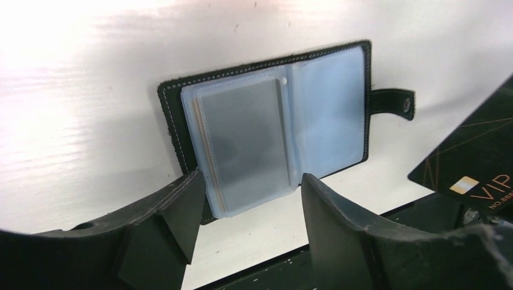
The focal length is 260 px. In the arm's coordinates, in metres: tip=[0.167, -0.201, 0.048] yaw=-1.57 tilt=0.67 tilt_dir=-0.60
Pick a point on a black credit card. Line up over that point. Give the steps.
Black credit card: at (465, 170)
Where the gripper would land: (232, 156)
Error right in the picture ≈ 0.100 m
Error up in the picture ≈ 0.009 m, after correcting for the viewing angle (in raw pixels, the point is below the landing spot)
Picture right, in the arm's axes = (cos(yaw), sin(yaw)) = (cos(-1.57), sin(-1.57)) = (0.001, -1.000)
Picture up, in the arm's axes = (-sin(yaw), cos(yaw)) = (1.000, 0.001)
Move = error right × picture right + error up × picture up = 0.100 × (0.001, -1.000) + 0.009 × (1.000, 0.001) = (0.009, -0.100) m
Goal = tip + move = (0.167, -0.201) + (0.009, -0.100) = (0.176, -0.301) m
Distance to move = √(0.009² + (-0.100)²) = 0.100 m
Lined up before the move (within 0.02 m)? 0.100 ≥ 0.02, so no
